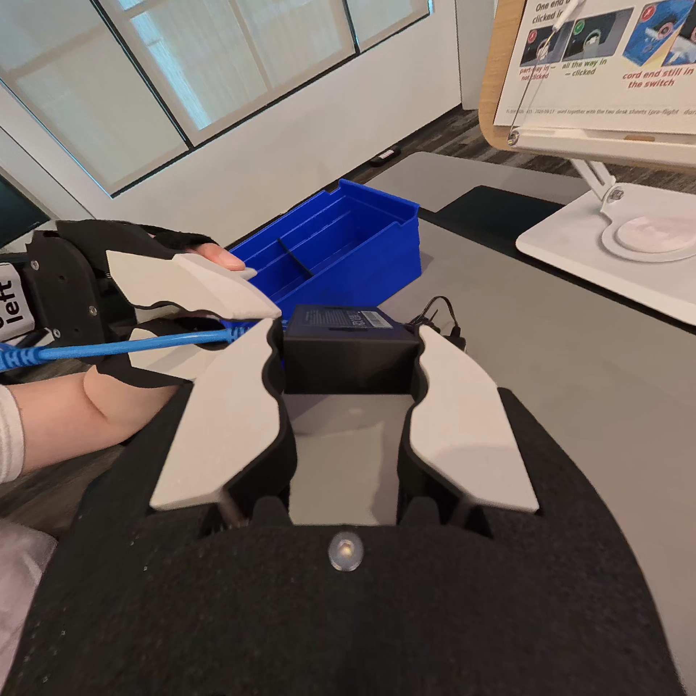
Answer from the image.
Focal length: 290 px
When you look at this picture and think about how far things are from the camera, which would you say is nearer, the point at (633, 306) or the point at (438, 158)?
the point at (633, 306)
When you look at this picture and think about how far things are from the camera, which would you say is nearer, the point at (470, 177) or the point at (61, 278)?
the point at (61, 278)
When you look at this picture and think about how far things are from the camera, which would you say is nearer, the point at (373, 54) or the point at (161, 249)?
the point at (161, 249)
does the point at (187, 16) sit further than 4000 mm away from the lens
no
